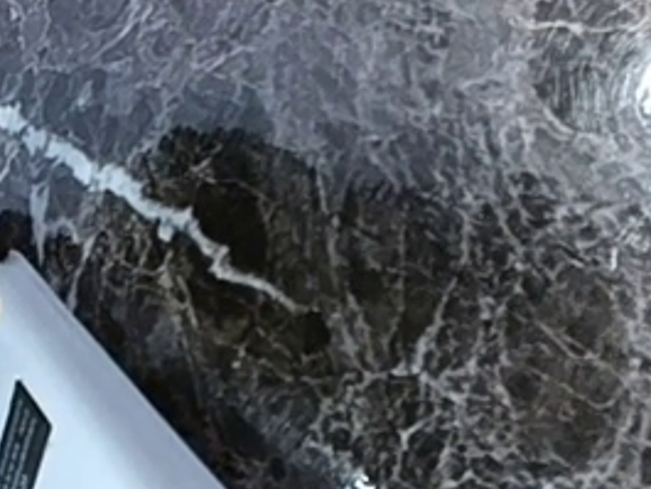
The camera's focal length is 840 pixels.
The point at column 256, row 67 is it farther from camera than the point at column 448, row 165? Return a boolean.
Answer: True
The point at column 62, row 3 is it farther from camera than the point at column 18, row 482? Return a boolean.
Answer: True
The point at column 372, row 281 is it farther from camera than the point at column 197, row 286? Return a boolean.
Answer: False
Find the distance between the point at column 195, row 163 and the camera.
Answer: It's 14.7 cm away.
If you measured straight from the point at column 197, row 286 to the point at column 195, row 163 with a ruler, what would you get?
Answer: Around 2.2 cm.
